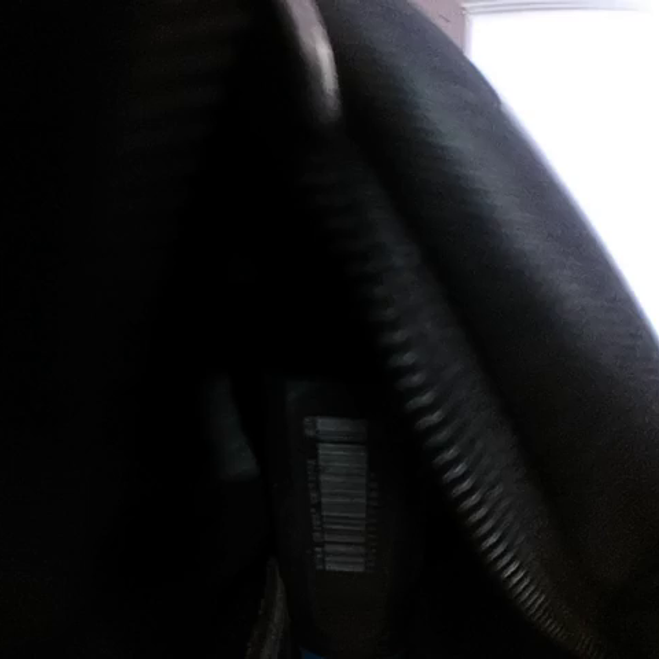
The lateral offset of the barcode label from the gripper fingertips is 2 millimetres to the left.
Relative to the camera, the barcode label sits at a depth of 74 millimetres.
The up/down move of the end effector in its own frame that lines it up with the barcode label is 21 millimetres up.
